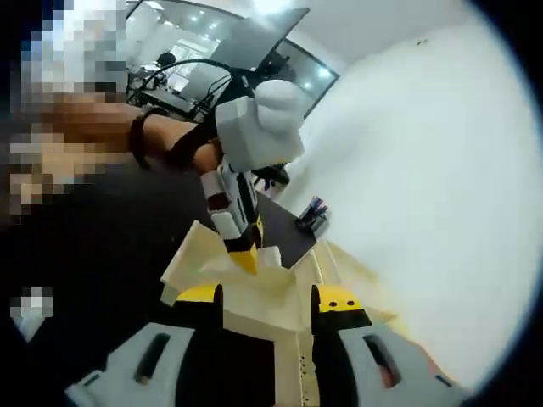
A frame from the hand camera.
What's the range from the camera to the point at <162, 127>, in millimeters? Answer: About 141 mm
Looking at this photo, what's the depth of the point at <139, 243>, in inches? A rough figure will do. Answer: About 8 in
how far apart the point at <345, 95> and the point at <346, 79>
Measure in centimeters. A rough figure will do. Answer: About 60 cm
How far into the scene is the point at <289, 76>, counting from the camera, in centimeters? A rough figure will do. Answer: About 109 cm
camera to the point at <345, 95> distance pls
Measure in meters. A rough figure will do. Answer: About 1.38 m
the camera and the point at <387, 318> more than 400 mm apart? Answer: No
